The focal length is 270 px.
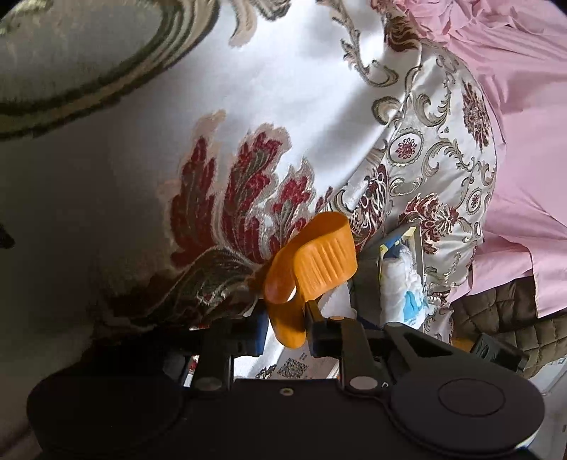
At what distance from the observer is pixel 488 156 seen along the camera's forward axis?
0.477 metres

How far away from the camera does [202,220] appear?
0.277 feet

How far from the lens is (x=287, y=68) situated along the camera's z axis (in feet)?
0.289

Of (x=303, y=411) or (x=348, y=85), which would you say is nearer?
(x=303, y=411)

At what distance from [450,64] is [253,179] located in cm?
57.6

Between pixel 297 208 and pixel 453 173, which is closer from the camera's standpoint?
pixel 297 208

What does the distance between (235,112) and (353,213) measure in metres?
0.182

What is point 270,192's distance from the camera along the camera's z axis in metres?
0.108

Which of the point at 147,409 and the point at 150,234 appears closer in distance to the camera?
the point at 147,409

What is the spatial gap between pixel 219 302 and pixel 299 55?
11.0cm

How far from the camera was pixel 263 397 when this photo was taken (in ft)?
0.187

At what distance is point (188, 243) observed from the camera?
82 millimetres

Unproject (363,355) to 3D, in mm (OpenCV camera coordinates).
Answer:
(24, 35, 75)

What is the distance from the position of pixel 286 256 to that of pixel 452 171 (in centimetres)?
46.3

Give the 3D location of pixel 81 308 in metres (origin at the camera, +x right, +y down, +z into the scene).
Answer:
(-0.056, 0.017, 0.054)

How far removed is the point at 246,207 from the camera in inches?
3.99

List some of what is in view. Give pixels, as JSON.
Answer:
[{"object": "pink sheet", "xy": [517, 106]}]

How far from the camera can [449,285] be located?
1.969 feet
